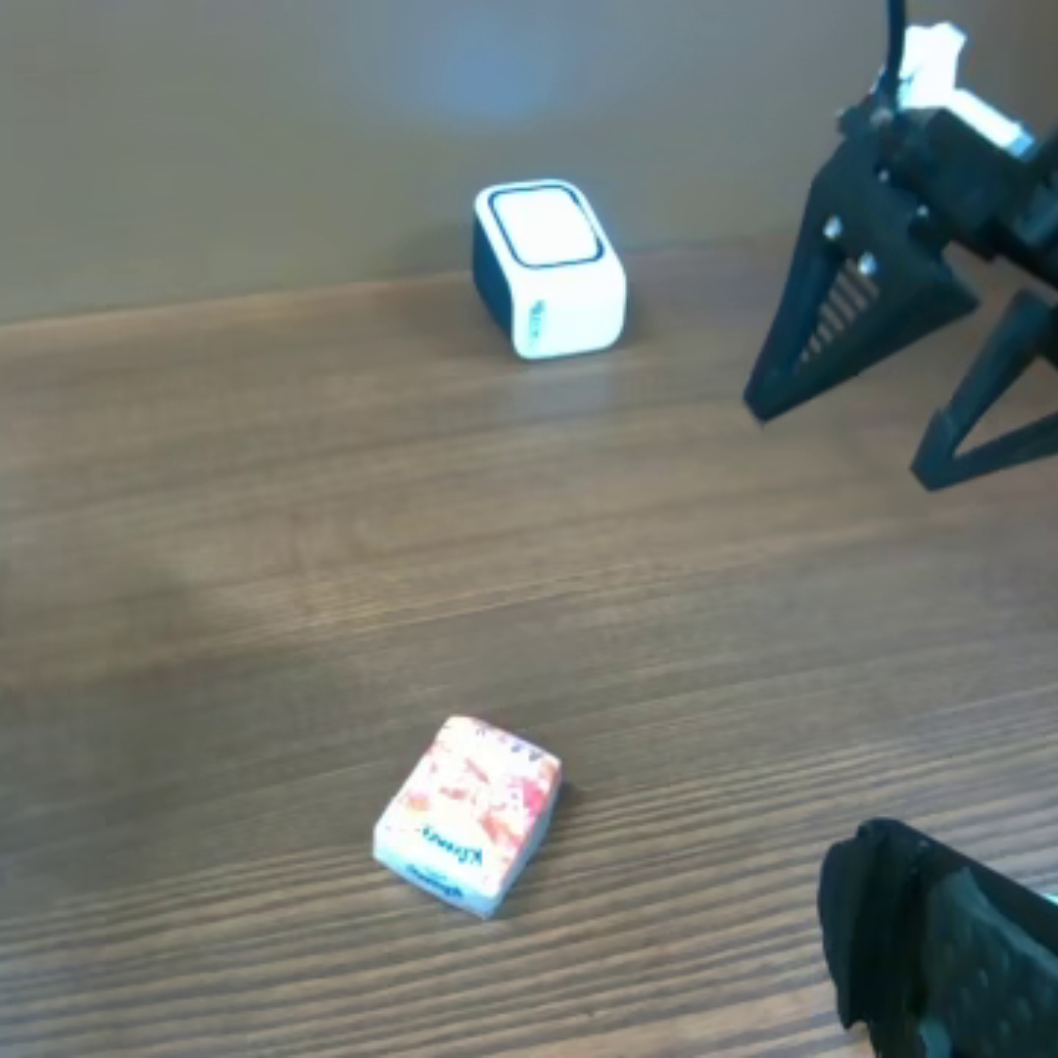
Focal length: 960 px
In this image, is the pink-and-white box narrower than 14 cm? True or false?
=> true
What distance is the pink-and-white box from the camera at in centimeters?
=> 39.6
